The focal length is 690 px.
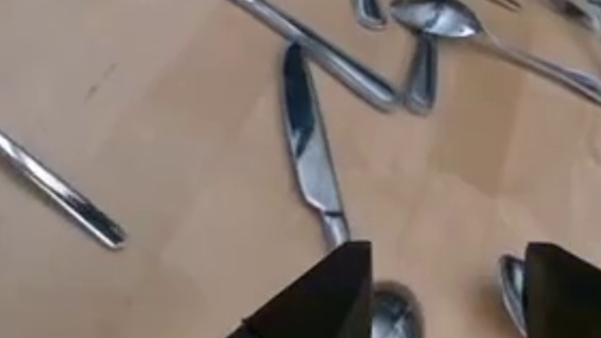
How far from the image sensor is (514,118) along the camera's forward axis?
0.434 m

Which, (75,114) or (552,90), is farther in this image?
(552,90)

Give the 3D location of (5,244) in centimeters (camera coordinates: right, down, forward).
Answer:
(-11.0, 2.8, 27.1)

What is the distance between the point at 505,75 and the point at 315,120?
16.4 centimetres

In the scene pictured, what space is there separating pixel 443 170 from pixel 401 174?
0.031m

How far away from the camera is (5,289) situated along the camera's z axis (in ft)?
0.861

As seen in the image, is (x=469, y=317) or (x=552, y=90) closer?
(x=469, y=317)

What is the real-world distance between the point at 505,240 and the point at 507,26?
189mm

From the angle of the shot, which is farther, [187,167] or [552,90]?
[552,90]

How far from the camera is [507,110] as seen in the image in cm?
43.6

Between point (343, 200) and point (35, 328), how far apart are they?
0.151 m

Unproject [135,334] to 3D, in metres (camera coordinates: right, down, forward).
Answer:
(-0.062, 0.063, 0.271)

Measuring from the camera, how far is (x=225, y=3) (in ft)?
1.279

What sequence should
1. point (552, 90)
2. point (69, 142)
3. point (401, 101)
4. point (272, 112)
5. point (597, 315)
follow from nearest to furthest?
point (597, 315) → point (69, 142) → point (272, 112) → point (401, 101) → point (552, 90)

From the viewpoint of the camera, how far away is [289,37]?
15.47 inches

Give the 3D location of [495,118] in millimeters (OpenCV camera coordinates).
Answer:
(123, -32, 426)

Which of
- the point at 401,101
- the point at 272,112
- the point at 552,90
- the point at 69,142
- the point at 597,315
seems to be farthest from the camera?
the point at 552,90

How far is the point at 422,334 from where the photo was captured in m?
0.315

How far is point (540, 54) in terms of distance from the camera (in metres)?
0.486

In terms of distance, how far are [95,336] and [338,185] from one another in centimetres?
13.9

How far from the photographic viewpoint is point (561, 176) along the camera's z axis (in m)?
0.421

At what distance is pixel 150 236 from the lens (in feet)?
0.969
